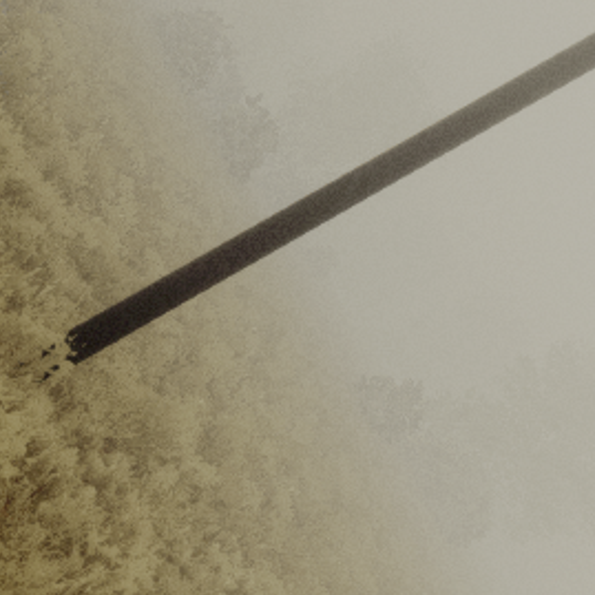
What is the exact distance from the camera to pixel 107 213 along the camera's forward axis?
36.4ft

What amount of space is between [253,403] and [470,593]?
1887 cm

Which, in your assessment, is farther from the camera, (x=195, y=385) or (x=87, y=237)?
(x=195, y=385)

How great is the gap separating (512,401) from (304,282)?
1352 cm

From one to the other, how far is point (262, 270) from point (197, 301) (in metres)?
11.1

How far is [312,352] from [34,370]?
1821cm

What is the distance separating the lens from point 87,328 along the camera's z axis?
5952mm

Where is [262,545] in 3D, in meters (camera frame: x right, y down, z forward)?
(-0.45, 3.08, 8.89)

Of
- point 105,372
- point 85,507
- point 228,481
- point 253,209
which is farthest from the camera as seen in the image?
point 253,209

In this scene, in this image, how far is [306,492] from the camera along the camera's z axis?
1282cm

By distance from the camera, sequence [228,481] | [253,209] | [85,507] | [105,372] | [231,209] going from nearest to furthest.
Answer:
[85,507]
[105,372]
[228,481]
[231,209]
[253,209]

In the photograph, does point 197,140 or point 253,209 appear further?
point 253,209

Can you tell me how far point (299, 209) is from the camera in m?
5.79

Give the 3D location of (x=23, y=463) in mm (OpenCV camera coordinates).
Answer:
(-2149, 1291, 5561)

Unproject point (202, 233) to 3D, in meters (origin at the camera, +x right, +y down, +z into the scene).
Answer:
(-2.19, -1.49, 16.21)

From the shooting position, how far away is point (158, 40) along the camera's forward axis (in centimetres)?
3049

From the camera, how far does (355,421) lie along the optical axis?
24894 mm

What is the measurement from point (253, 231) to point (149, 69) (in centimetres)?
2072

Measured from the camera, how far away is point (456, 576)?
88.4ft

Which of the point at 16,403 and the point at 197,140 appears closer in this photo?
the point at 16,403

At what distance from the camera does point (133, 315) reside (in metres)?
5.91

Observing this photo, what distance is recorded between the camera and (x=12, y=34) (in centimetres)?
1050
